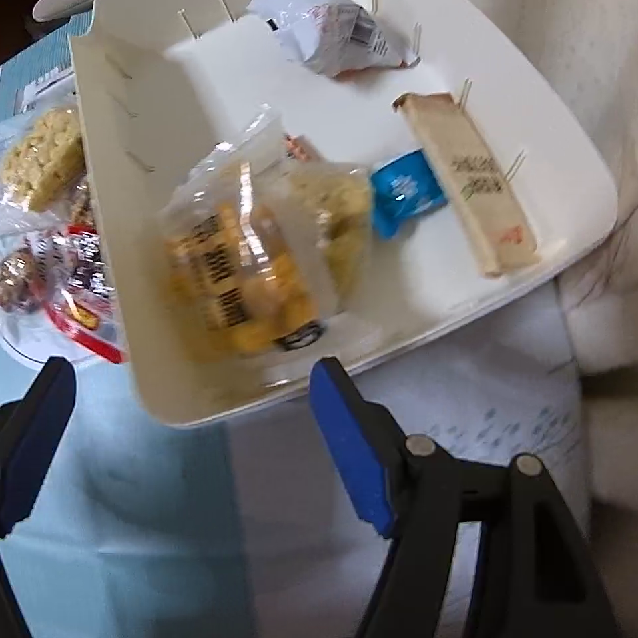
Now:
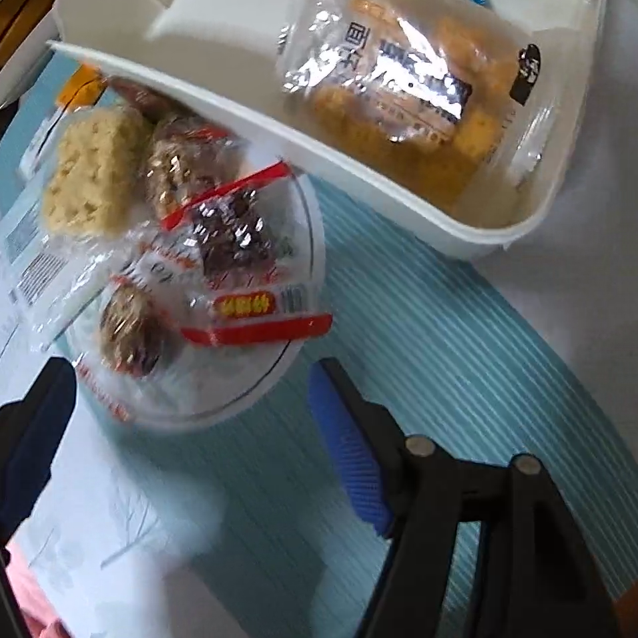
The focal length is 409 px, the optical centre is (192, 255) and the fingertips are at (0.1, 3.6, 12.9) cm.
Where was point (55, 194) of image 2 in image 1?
[16, 156]
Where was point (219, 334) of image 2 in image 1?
[60, 320]
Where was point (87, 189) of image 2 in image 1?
[34, 171]
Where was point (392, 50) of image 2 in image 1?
[219, 255]
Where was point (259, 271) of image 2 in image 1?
[100, 301]
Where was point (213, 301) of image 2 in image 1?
[67, 299]
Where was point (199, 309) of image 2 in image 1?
[58, 297]
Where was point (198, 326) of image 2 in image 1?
[53, 306]
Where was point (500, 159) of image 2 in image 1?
[260, 363]
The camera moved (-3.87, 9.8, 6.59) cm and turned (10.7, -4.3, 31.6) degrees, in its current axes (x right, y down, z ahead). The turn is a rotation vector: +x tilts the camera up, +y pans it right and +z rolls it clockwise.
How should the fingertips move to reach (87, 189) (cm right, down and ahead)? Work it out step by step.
Match in image 1: (34, 171)
Lens distortion: small
Corrected for the turn = (34, 171) rotated by (-10.7, 4.3, -31.6) degrees = (68, 330)
Shift in y = 330 − 189 = 141 px
Pixels from centre = 330 − 255 = 75 px
Depth = (focal length × move down − pixels from centre × move ahead) / shift = (409 × 9.8 − 75 × 6.59) / 141 = (4008.2 − 494.25) / 141 = 3513.95 / 141 = 24.9 cm
Right of the camera ≈ -6.6 cm
Down from the camera ≈ -4.2 cm
From the fingertips = (right, down, depth) − fingertips = (-6.6, -4.2, 24.9) − (0.1, 3.6, 12.9) = (-6.7, -7.8, 12.0) cm
Between the fingers? no
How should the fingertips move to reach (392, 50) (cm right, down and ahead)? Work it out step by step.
Match in image 1: (219, 255)
Lens distortion: too large to triangulate
Estimated depth ≈ 12.4 cm
Right of the camera ≈ 7.4 cm
Down from the camera ≈ -7.6 cm
From the fingertips = (right, down, depth) − fingertips = (7.4, -7.6, 12.4) − (0.1, 3.6, 12.9) = (7.3, -11.2, -0.5) cm
Between the fingers? no
